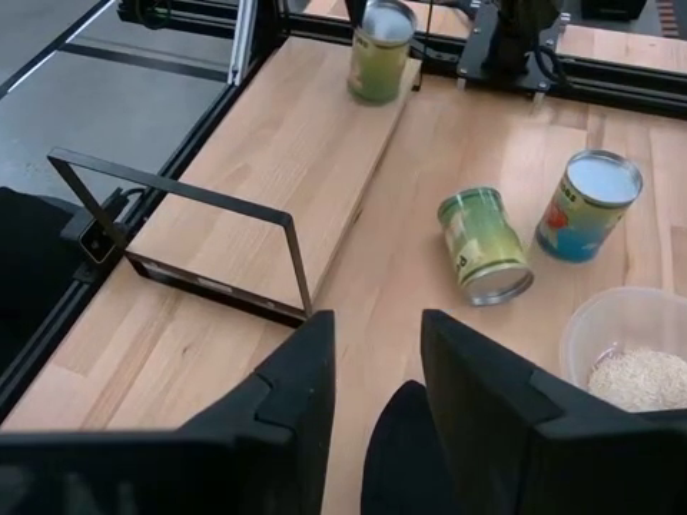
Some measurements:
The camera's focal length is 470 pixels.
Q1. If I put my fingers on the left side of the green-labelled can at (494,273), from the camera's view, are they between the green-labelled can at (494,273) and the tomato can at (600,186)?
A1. no

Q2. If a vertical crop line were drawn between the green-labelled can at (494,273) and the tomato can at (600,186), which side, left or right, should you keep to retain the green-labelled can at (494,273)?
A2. left

